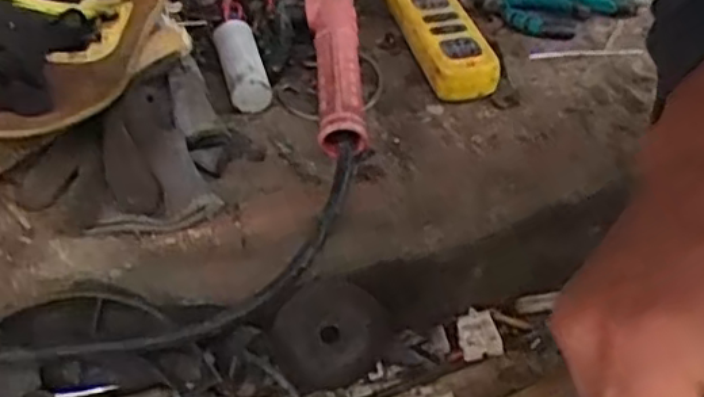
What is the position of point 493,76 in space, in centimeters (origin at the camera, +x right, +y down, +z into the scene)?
(11.9, -10.3, 66.2)

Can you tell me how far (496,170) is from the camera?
644 millimetres

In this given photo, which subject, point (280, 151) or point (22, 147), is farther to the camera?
point (280, 151)

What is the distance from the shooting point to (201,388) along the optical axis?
0.590m

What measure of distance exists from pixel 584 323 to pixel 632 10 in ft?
1.993

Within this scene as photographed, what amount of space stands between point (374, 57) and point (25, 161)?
0.323 meters

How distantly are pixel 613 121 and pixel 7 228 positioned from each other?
0.487 metres

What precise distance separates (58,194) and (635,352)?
49.9 cm

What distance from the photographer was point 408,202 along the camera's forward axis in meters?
0.639

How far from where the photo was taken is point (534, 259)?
668 mm

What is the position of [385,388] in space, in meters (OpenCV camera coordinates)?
(0.027, 0.154, 0.650)

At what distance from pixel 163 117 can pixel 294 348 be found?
210 millimetres

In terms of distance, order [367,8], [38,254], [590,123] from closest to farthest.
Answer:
[38,254] < [590,123] < [367,8]

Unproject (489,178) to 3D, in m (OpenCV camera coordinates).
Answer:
(0.112, -0.017, 0.642)

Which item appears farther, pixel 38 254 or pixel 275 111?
pixel 275 111

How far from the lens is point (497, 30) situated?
2.462 ft

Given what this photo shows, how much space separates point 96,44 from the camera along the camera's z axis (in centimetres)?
66.0

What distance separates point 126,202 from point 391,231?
0.204 metres

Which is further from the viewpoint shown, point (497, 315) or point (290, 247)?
point (497, 315)

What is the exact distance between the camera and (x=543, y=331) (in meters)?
0.686

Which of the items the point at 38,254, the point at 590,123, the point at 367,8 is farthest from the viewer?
the point at 367,8

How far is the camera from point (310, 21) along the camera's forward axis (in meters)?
0.714

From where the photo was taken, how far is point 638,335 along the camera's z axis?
21.7 cm
